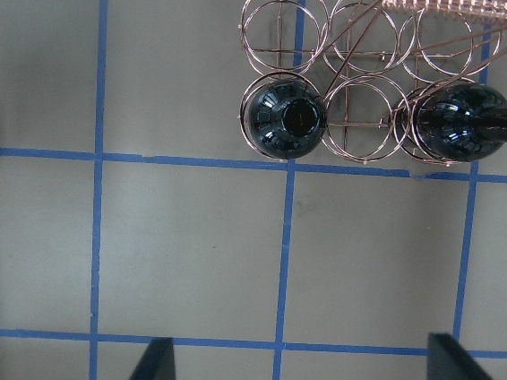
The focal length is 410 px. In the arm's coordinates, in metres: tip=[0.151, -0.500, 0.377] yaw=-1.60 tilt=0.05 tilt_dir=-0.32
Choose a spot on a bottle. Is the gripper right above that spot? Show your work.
Bottle: at (287, 113)
Where the gripper would land: (273, 225)
Gap right in the image ~ 0.005 m
Gap up in the image ~ 0.105 m
Image right, in the arm's axes = (cos(yaw), sin(yaw)) = (cos(-1.60), sin(-1.60)) = (-0.029, -1.000)
Image up, in the arm's axes = (-sin(yaw), cos(yaw)) = (1.000, -0.029)
Move = gap right * image right + gap up * image up = 0.005 * (-0.029, -1.000) + 0.105 * (1.000, -0.029) = (0.105, -0.008) m
Target = tip + move = (0.151, -0.500) + (0.105, -0.008) = (0.256, -0.508) m
Distance to move = sqrt(0.105**2 + (-0.008)**2) = 0.105 m
Lined up (within 0.02 m)? 0.105 >= 0.02, so no
